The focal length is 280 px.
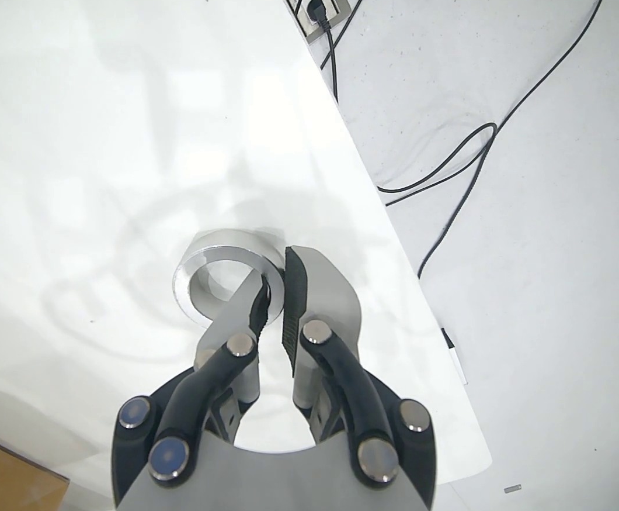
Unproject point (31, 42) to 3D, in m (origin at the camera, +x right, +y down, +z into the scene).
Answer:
(-0.090, -0.070, 0.079)

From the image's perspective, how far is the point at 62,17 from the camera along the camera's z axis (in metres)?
0.076

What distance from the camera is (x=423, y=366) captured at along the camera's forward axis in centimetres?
17.6

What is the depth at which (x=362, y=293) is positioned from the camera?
5.59 inches

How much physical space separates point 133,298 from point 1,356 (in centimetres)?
12.1

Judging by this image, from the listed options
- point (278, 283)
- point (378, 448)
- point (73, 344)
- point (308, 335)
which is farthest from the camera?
point (73, 344)

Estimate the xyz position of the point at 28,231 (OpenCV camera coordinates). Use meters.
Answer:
(-0.126, -0.010, 0.114)

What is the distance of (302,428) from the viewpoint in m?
0.211

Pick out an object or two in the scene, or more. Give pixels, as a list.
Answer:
- metal ring [186, 290]

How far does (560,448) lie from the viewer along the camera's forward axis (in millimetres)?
1291

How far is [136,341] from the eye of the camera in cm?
15.5

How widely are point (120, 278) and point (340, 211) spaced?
0.109 meters

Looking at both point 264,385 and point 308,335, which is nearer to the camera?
point 308,335

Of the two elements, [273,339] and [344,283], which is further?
[273,339]

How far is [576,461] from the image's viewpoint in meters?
1.346

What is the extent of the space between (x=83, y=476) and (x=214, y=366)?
342 mm

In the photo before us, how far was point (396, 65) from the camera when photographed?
1.909 ft

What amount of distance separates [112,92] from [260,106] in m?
0.050
